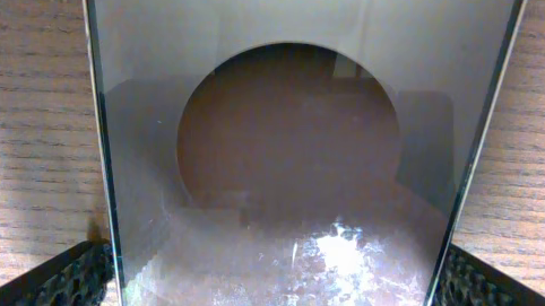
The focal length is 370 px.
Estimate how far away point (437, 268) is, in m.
0.09
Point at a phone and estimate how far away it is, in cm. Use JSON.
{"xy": [300, 49], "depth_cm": 7.2}
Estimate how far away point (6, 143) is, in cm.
8.1
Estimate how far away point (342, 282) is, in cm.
9.3
